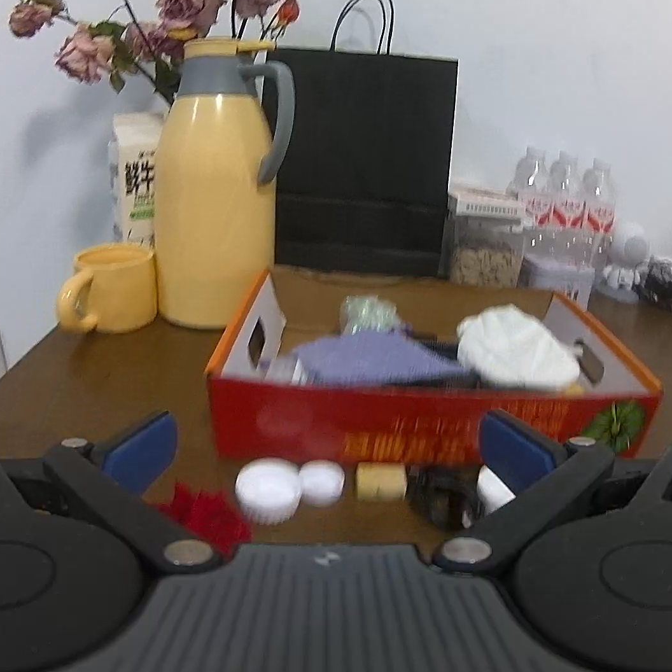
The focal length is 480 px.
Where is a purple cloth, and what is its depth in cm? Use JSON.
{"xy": [364, 358], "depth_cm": 34.7}
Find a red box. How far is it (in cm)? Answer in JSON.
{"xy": [291, 306], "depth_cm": 50.8}
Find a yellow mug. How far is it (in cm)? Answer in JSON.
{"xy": [110, 294], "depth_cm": 46.8}
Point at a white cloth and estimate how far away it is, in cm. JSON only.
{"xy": [503, 343], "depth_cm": 36.3}
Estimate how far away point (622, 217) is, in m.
0.728
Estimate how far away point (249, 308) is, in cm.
40.1
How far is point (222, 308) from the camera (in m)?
0.503
